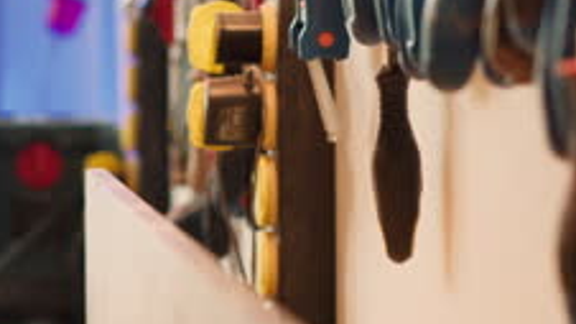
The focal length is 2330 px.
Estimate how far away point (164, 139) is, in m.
2.314
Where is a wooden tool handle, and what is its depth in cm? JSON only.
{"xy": [396, 167], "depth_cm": 134.6}
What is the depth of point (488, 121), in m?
1.264
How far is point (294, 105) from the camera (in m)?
1.638
